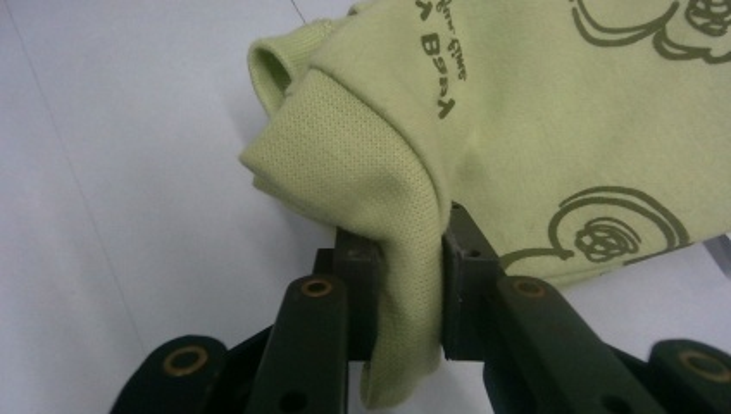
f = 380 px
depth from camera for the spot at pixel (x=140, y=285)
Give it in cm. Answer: That's 11.3 centimetres.
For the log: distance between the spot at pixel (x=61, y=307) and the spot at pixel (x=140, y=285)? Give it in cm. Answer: Estimated: 2.3 centimetres.
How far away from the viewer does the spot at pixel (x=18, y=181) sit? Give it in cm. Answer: 11.9 centimetres from the camera.
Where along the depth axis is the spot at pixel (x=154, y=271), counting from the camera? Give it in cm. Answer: 11.4 centimetres or so.
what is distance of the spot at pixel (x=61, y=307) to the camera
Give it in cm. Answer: 11.0 centimetres or so.
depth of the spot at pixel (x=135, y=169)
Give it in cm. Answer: Looks like 12.1 centimetres.
